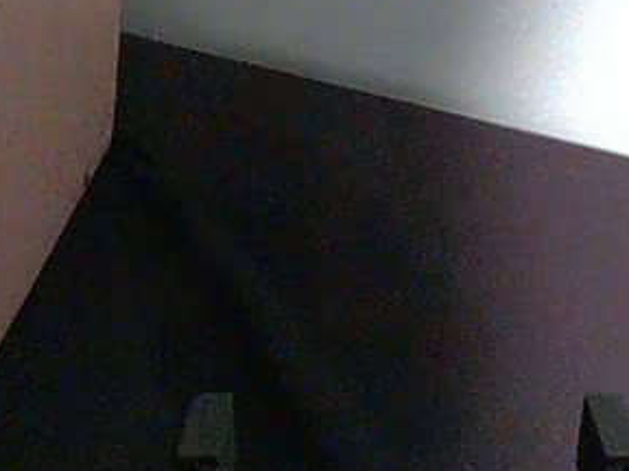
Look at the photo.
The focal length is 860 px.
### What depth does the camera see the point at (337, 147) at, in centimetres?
~36.7 centimetres

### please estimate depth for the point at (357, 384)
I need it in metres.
~0.289 metres

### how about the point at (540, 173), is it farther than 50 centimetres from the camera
No

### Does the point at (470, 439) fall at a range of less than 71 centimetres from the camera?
Yes

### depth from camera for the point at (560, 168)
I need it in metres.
~0.391 metres

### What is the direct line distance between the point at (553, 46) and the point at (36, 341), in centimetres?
~25.9 centimetres

